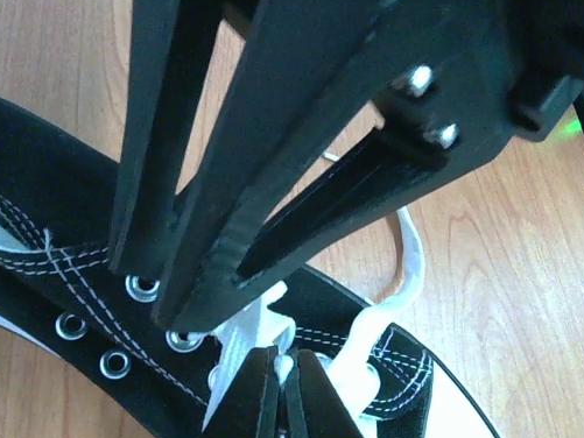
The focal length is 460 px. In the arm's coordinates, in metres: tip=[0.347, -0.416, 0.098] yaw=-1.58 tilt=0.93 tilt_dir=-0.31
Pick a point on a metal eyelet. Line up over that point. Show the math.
Metal eyelet: at (71, 327)
Where the gripper would land: (282, 377)
Error right in the picture ≈ -0.045 m
Error up in the picture ≈ 0.016 m
Picture right, in the arm's axes = (cos(yaw), sin(yaw)) = (cos(-1.58), sin(-1.58)) = (-0.009, -1.000)
Picture up, in the arm's axes = (-sin(yaw), cos(yaw)) = (1.000, -0.009)
Move = error right * picture right + error up * picture up = -0.045 * (-0.009, -1.000) + 0.016 * (1.000, -0.009) = (0.016, 0.045) m
Goal = tip + move = (0.347, -0.416) + (0.016, 0.045) = (0.363, -0.371) m
Distance to move = sqrt(0.016^2 + 0.045^2) = 0.048 m
Lined up to begin with (within 0.02 m)? 0.048 >= 0.02, so no
